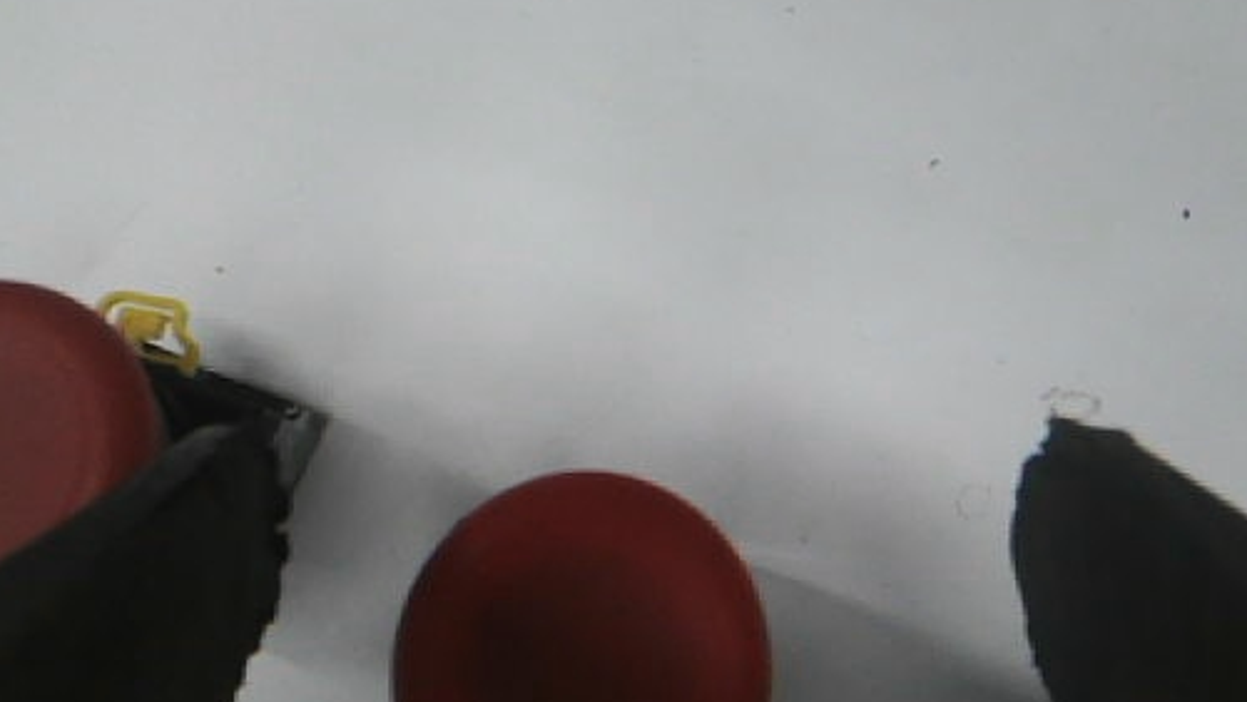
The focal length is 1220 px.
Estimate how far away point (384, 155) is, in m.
0.214
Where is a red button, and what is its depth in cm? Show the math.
Location: (583, 636)
Endpoints: (394, 673), (767, 673)
Size in pixels = 767 − 394 = 373 px
Physical size ≈ 3.8 cm
Depth = focal length × physical size / size in pixels = 1220 × 3.8 / 373 = 12.4 cm
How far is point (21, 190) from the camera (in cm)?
21.1
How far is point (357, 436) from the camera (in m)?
0.201
